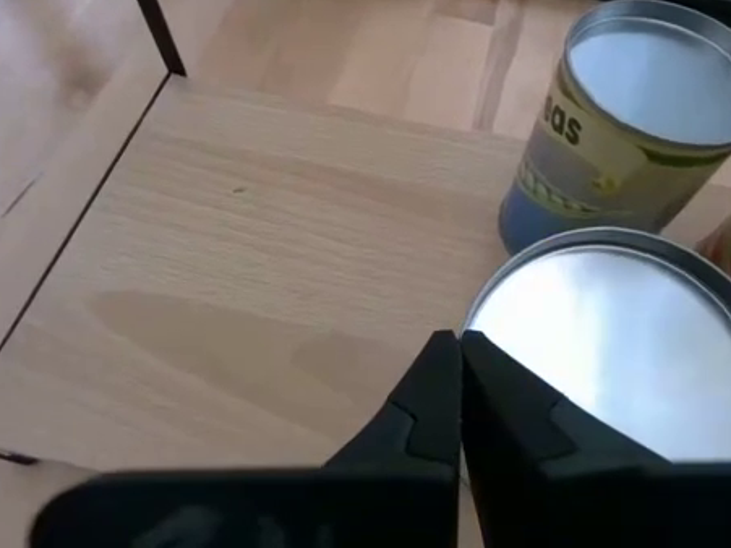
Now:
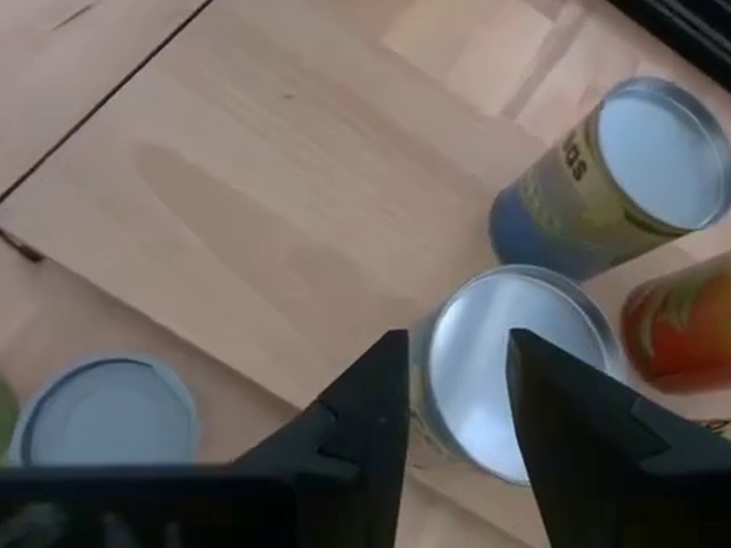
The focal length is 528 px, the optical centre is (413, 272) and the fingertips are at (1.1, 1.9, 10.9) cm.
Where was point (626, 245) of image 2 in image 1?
[666, 194]
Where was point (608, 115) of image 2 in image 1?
[578, 59]
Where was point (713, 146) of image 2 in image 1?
[716, 45]
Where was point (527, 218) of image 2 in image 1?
[540, 211]
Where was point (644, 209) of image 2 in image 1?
[669, 140]
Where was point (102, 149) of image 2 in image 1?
[58, 317]
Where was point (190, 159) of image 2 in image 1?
[152, 290]
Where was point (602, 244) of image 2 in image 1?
[635, 206]
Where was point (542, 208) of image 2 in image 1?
[550, 193]
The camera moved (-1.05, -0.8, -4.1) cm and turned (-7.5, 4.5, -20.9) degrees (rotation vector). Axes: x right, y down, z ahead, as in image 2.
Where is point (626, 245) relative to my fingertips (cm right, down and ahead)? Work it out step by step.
Match in image 1: (666, 194)
Lens distortion: small
Without the rotation = (666, 194) rotated by (7.5, -4.5, 20.9) degrees = (644, 215)
Shift in y = 215 − 245 = -30 px
Pixels from centre = 215 − 272 = -57 px
Depth = (focal length × move down − pixels from centre × move ahead) / shift = (528 × (-0.8) − (-57) × (-4.1)) / (-30) = (-422.4 − 233.7) / (-30) = -656.1 / (-30) = 21.9 cm
Right of the camera = (x − centre x) × depth / focal length = (626 − 413) × 21.9 / 528 = 8.8 cm
Down from the camera = (y − centre y) × depth / focal length = (245 − 272) × 21.9 / 528 = -1.1 cm
From the fingertips = (right, down, depth) − fingertips = (8.8, -1.1, 21.9) − (1.1, 1.9, 10.9) = (7.7, -3.0, 11.0) cm
Would closing now pinch that exact spot? no
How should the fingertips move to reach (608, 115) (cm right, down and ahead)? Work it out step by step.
Match in image 1: (578, 59)
Lens distortion: small
Without the rotation = (578, 59) rotated by (7.5, -4.5, 20.9) degrees = (621, 52)
Shift in y = 52 − 115 = -63 px
Pixels from centre = 52 − 272 = -220 px
Depth = (focal length × move down − pixels from centre × move ahead) / shift = (528 × (-0.8) − (-220) × (-4.1)) / (-63) = (-422.4 − 902) / (-63) = -1324.4 / (-63) = 21.0 cm
Right of the camera = (x − centre x) × depth / focal length = (608 − 413) × 21.0 / 528 = 7.8 cm
Down from the camera = (y − centre y) × depth / focal length = (115 − 272) × 21.0 / 528 = -6.2 cm
From the fingertips = (right, down, depth) − fingertips = (7.8, -6.2, 21.0) − (1.1, 1.9, 10.9) = (6.7, -8.1, 10.1) cm
Would closing now pinch that exact spot? no
